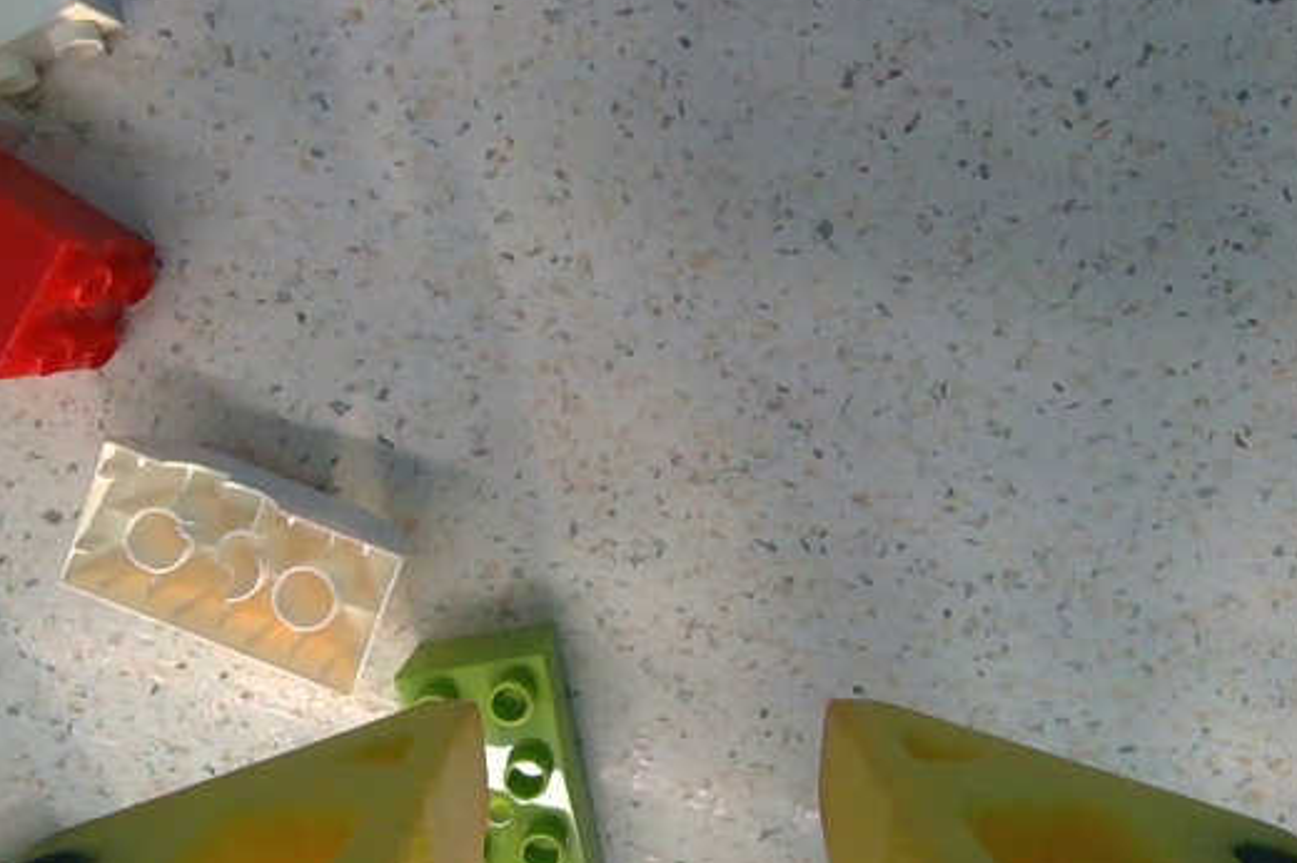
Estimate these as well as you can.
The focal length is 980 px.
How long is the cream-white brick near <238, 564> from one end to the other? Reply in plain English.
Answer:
My estimate is 6.3 cm.
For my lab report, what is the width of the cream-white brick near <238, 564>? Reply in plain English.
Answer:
Best guess: 3.4 cm.
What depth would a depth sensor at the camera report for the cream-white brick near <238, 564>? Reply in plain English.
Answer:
Somewhere near 19.4 cm.
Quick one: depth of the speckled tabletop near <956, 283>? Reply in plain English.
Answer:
It's roughly 20.5 cm from the lens.
